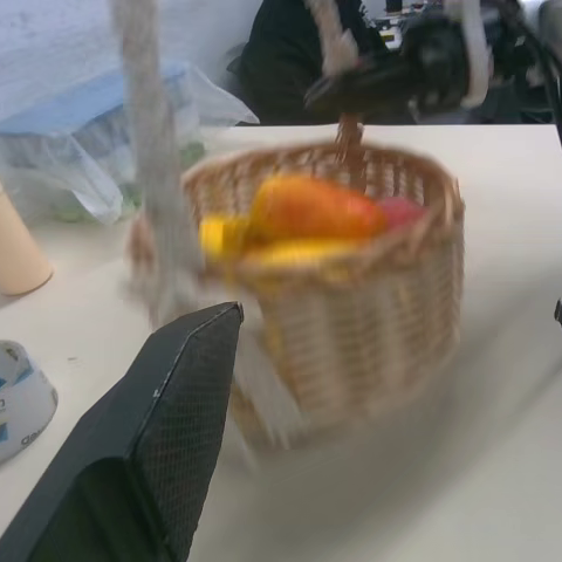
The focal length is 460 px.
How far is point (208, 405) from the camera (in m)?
0.080
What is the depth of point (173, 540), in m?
0.064
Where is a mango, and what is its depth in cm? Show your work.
Location: (294, 207)
Edge pixels: (250, 208), (378, 206)
Span in the image = √((378 - 250)² + (208 - 206)²) = 128 px
Real span ≈ 8.6 cm
Distance = focal length · real span / span in the image = 460 · 8.6 / 128 = 30.9 cm
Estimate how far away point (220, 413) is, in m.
0.085
